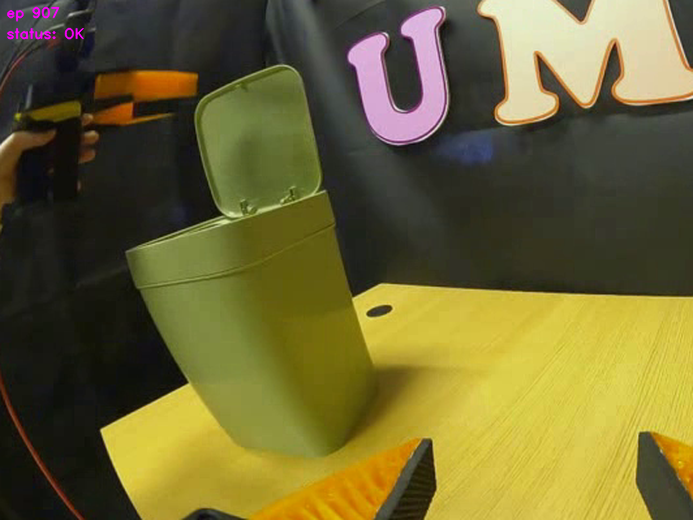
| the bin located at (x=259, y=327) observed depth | 37.6 cm. |
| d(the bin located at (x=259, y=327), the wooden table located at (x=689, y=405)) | 39.4 cm. |
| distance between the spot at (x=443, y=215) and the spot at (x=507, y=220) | 13.2 cm. |
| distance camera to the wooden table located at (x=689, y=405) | 26.5 cm. |
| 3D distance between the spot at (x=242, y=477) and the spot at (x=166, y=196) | 78.1 cm. |
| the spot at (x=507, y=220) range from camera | 65.6 cm. |
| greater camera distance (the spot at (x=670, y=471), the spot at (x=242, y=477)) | The spot at (x=242, y=477). |
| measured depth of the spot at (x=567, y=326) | 49.6 cm. |
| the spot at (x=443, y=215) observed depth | 75.6 cm. |
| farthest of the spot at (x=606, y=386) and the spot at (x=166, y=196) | The spot at (x=166, y=196). |
